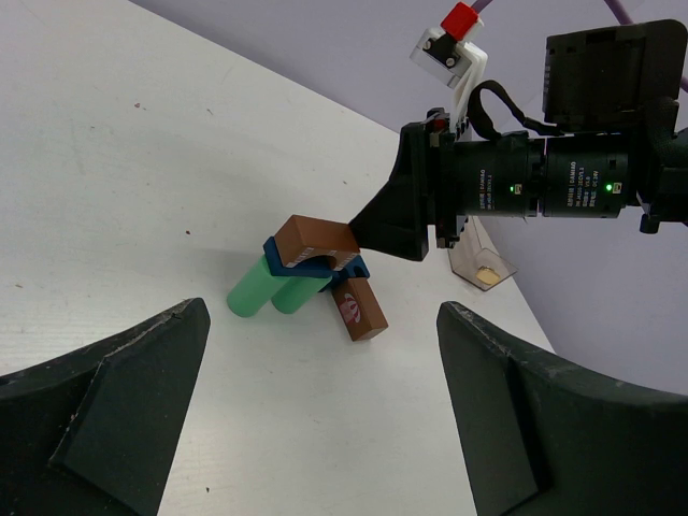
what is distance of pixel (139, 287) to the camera I'd say 32.3 cm.
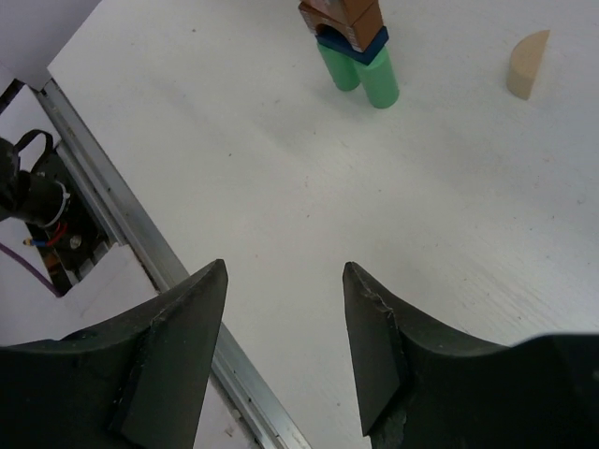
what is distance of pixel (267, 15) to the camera I'd say 45.4 cm.
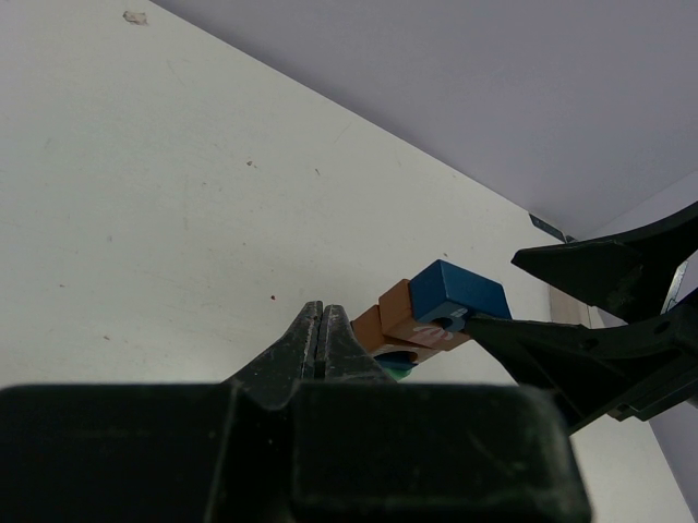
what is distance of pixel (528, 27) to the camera I'd say 56.0 cm.
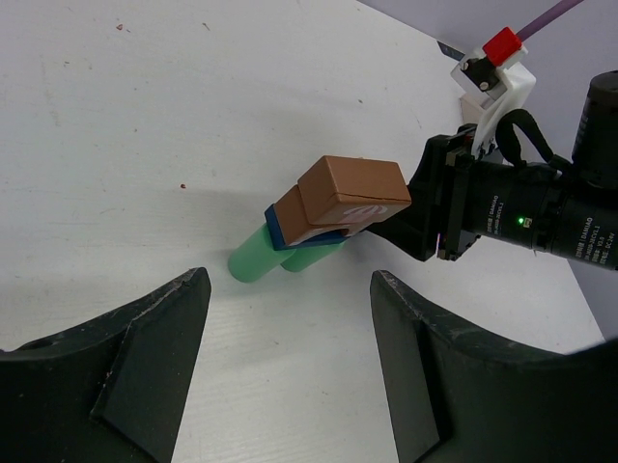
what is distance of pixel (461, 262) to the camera I'd say 47.0 cm.
